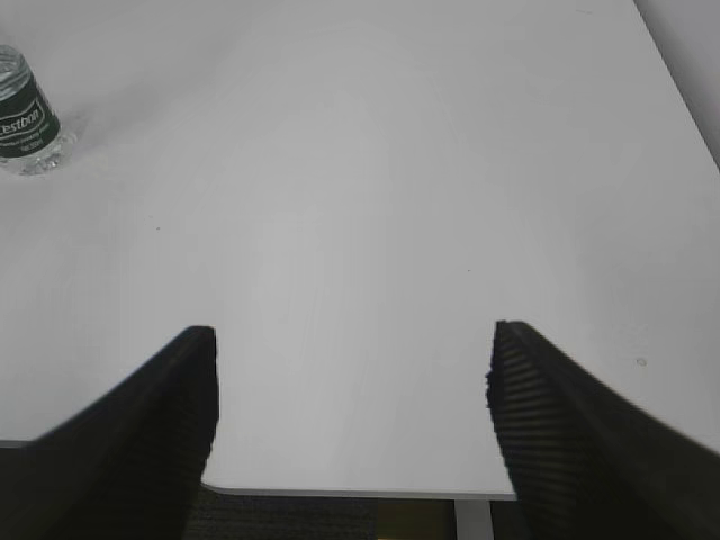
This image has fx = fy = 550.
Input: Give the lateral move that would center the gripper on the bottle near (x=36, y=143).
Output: left by 25.0 centimeters
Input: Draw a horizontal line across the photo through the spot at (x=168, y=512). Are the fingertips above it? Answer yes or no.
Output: yes
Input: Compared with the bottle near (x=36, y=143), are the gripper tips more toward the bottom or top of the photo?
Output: bottom
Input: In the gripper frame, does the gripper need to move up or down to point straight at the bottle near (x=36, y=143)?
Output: down
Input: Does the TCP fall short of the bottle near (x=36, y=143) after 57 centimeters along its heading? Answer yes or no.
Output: no
